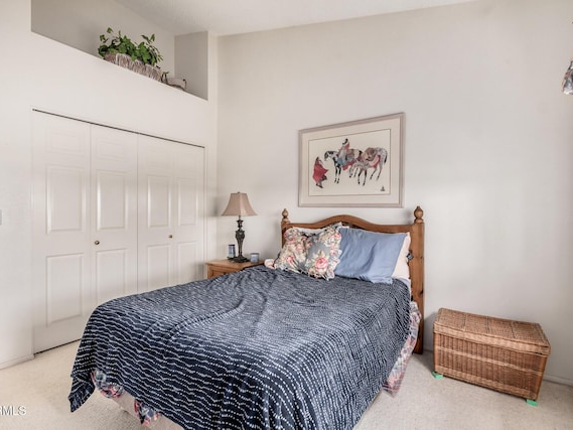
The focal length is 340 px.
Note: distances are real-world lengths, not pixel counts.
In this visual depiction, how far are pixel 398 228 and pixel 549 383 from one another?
4.61 feet

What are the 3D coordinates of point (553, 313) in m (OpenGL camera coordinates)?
(1.80, -0.67, -2.33)

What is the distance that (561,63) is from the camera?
7.54 feet

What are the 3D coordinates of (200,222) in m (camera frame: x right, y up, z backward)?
(-1.01, -0.08, -3.95)

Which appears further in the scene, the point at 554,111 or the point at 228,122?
the point at 228,122

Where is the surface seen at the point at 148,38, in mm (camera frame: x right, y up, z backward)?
(-1496, 1909, -3620)

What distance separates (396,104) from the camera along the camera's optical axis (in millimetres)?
2901

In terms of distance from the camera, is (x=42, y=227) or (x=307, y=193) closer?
(x=42, y=227)

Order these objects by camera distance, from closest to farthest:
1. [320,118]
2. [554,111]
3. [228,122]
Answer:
[554,111]
[320,118]
[228,122]

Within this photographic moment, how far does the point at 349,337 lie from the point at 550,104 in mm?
2135

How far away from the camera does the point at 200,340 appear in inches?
52.4

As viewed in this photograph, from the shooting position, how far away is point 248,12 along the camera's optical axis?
3240mm

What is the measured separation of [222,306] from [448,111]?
2246 mm

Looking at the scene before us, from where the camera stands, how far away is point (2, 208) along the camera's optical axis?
236 cm

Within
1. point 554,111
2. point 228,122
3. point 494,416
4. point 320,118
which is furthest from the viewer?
point 228,122

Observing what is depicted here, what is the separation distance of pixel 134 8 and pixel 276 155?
2.17m

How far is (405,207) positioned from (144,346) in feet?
7.33

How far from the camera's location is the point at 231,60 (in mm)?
3893

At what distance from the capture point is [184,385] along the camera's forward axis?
128 centimetres

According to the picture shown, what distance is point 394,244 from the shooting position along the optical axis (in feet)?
8.55

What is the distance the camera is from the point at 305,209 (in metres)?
3.41

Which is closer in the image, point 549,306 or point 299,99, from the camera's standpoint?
point 549,306

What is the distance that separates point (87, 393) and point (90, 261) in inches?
58.1
